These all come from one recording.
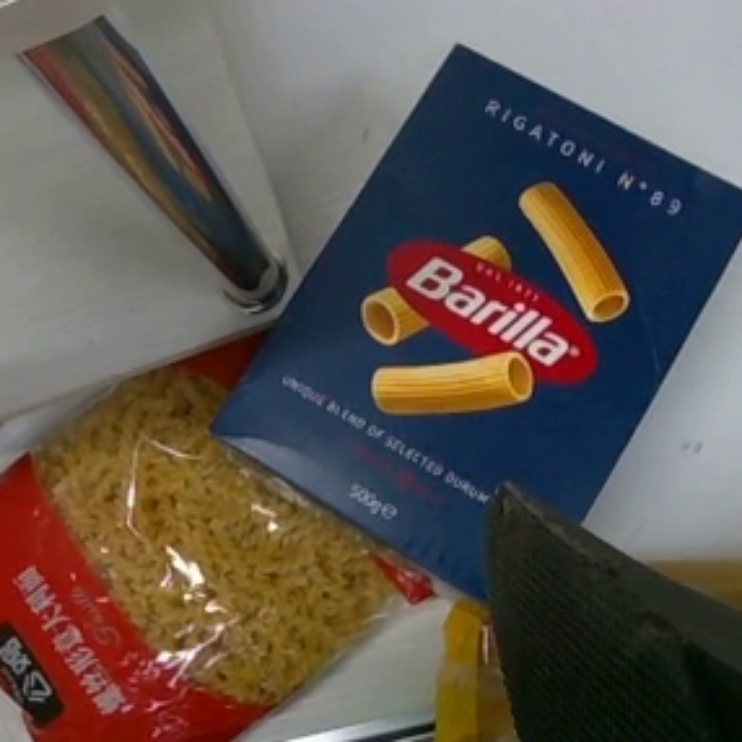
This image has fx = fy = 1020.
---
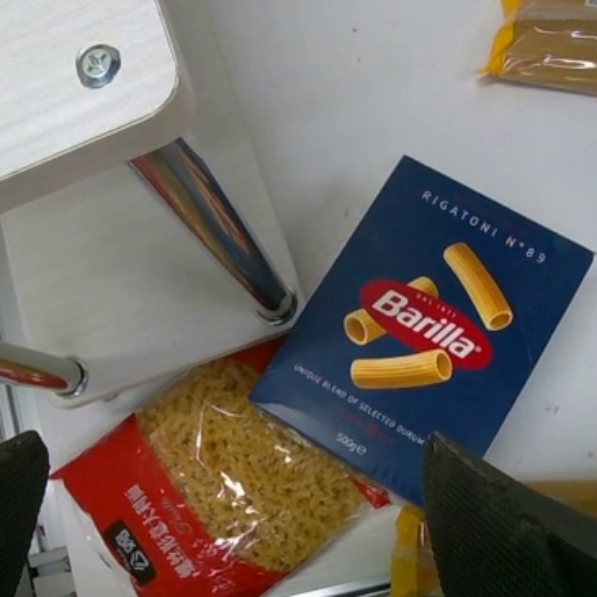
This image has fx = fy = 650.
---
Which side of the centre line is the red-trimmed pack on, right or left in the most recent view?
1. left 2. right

1

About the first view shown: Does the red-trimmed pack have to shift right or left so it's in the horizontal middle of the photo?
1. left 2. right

2

